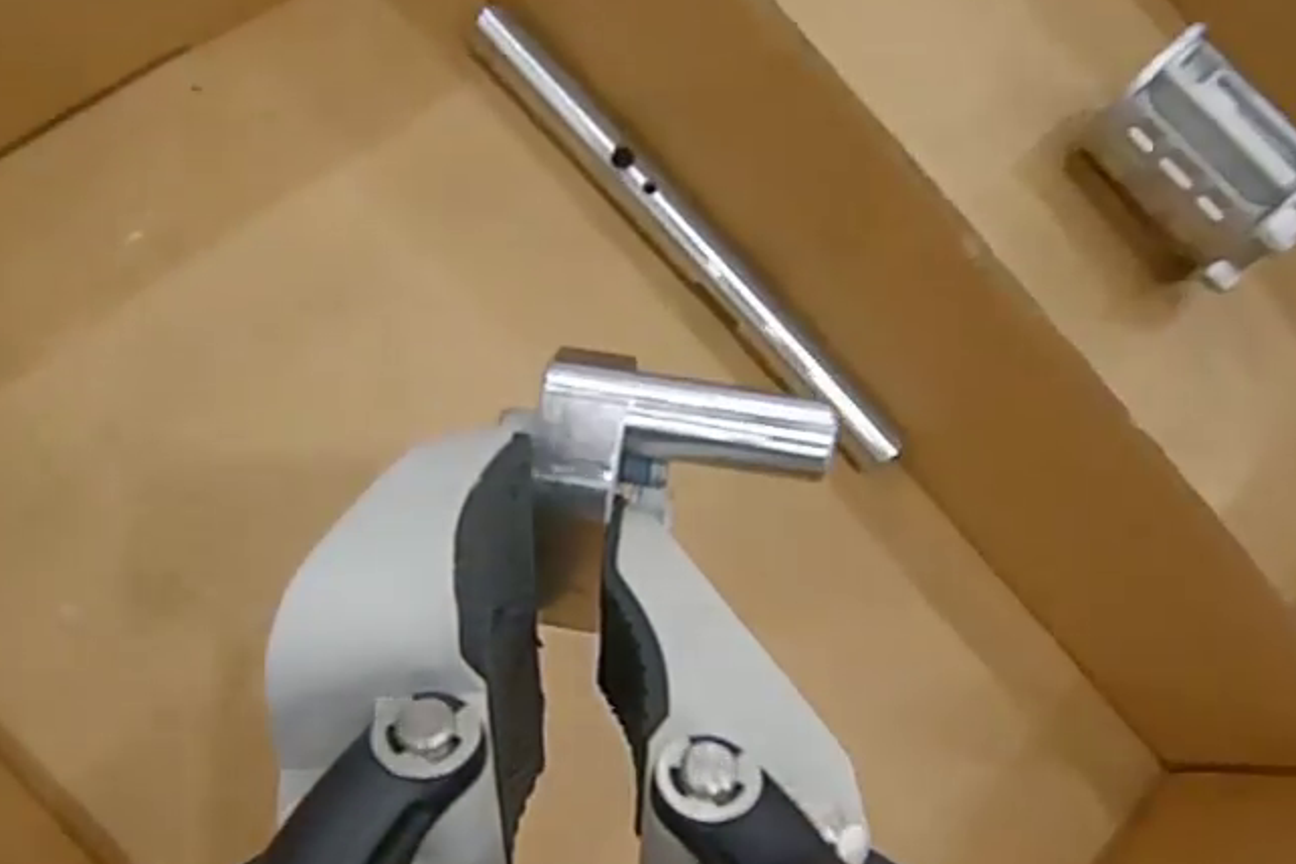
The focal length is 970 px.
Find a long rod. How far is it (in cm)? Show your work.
Position in the image: (685, 231)
Edges: (478, 15), (890, 464)
Apparent size = √((890 - 478)² + (464 - 15)²) = 609 px
True size ≈ 15.2 cm
Depth = focal length × true size / apparent size = 970 × 15.2 / 609 = 24.2 cm
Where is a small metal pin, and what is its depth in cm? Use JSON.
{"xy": [685, 437], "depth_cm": 13.1}
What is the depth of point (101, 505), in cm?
20.2
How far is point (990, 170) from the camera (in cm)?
28.5
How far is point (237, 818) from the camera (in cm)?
19.7
